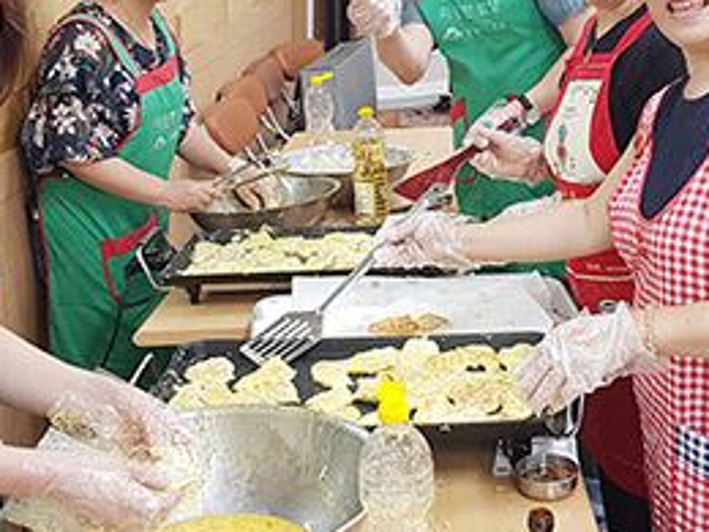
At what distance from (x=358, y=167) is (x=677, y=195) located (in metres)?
1.51

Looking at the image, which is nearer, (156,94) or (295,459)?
(295,459)

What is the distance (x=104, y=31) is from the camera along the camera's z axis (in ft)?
8.85

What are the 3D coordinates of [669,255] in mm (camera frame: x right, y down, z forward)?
(412, -14, 1647)

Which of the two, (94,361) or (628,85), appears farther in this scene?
(94,361)

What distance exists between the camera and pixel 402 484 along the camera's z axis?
1.52 metres

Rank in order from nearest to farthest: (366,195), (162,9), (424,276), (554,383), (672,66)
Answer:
(554,383)
(672,66)
(424,276)
(366,195)
(162,9)

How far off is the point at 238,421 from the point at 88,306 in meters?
1.18

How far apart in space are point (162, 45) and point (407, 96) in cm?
335

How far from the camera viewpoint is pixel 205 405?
184 centimetres

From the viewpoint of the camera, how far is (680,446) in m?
1.70

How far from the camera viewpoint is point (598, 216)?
6.61 ft

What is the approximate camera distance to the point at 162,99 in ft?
9.47

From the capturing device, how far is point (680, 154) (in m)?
1.66

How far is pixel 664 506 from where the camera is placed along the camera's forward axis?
1763mm

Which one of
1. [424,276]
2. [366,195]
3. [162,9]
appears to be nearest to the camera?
[424,276]

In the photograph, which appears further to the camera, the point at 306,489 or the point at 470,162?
the point at 470,162

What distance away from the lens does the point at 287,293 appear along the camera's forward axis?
258cm

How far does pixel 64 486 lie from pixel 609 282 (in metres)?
1.07

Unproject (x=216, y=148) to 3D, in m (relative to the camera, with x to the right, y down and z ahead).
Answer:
(-0.35, -0.30, 3.34)

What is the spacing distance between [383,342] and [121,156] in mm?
945

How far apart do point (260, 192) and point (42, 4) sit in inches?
25.3

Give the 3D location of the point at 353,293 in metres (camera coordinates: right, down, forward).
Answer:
(0.00, 0.05, 2.42)
